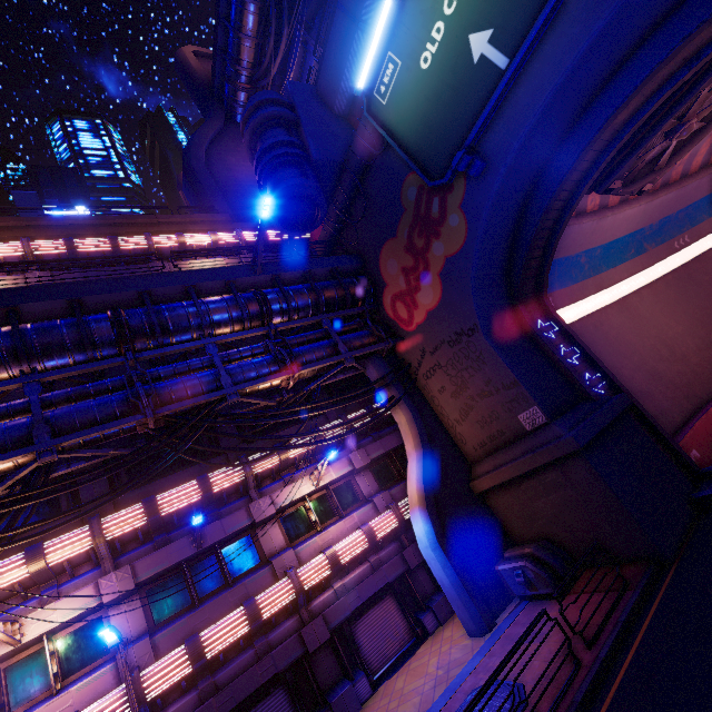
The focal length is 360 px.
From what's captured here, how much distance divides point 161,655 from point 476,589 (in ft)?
34.3

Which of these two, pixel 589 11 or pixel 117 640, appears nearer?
pixel 589 11

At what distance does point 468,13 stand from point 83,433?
16411 millimetres

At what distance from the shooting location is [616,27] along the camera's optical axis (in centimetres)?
905

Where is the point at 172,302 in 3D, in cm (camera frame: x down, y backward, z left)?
(-206, -1359, 699)

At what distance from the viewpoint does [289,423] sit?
58.1 feet

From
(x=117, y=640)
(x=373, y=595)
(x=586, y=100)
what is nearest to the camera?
(x=117, y=640)

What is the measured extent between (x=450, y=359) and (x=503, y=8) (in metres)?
11.1

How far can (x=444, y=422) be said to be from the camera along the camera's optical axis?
16.2m

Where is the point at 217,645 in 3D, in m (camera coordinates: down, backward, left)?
(9.15, -11.24, 4.37)

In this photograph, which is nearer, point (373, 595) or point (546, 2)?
point (546, 2)

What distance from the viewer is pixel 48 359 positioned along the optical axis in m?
10.6

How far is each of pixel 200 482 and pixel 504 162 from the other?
15422 millimetres

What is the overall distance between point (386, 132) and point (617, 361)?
14712mm

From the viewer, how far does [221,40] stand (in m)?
33.1

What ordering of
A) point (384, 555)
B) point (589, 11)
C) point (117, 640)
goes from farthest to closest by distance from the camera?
point (384, 555) > point (117, 640) > point (589, 11)

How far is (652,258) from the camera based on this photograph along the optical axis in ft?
69.6

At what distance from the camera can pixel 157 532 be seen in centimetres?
1300

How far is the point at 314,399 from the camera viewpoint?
1536 centimetres

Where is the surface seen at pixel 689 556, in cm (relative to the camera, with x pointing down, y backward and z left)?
(555, -984, -921)

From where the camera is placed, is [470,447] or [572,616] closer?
[572,616]

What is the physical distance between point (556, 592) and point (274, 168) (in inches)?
707

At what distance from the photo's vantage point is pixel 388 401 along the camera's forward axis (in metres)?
15.8
